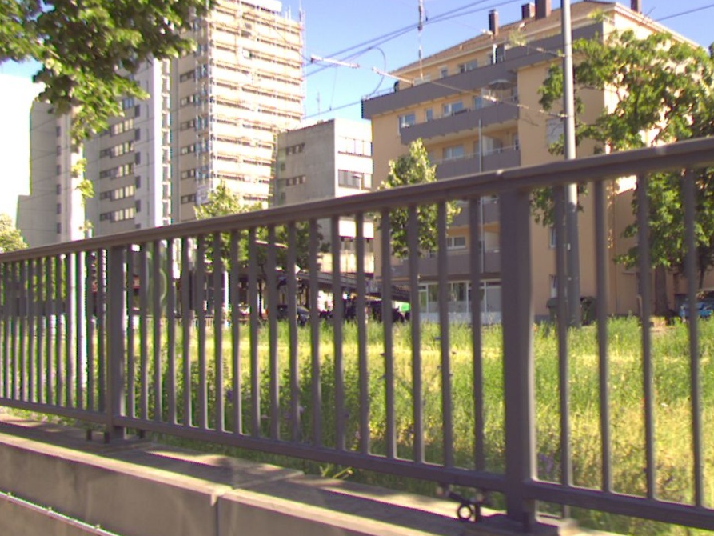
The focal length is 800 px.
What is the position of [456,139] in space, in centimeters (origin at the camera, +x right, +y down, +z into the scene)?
(629, -771, 4893)

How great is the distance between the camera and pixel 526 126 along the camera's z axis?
43474mm

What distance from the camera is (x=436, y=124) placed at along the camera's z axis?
48548mm

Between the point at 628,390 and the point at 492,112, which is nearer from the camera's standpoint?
the point at 628,390

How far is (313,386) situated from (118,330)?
7191 millimetres

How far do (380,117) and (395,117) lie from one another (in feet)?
4.24

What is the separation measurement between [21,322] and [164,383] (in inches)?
120

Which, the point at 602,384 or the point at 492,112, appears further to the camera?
the point at 492,112

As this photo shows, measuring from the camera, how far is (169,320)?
3.58 metres

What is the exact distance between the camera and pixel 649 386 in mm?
7103

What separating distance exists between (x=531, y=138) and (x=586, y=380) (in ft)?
126

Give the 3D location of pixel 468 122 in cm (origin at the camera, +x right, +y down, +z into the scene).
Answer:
(671, -836, 4657)

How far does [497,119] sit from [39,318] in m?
42.4

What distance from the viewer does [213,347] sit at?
23.0 metres

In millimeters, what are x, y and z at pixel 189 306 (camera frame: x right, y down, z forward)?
(-687, 160, 3471)

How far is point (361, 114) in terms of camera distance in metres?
55.6

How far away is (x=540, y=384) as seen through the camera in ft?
22.9

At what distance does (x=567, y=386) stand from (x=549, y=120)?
124ft

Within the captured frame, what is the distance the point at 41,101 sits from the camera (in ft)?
27.4

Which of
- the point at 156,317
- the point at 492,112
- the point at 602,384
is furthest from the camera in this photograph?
the point at 492,112

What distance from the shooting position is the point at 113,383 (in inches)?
299

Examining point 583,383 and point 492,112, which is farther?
point 492,112

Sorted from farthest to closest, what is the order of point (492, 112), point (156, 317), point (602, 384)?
point (492, 112) > point (602, 384) > point (156, 317)
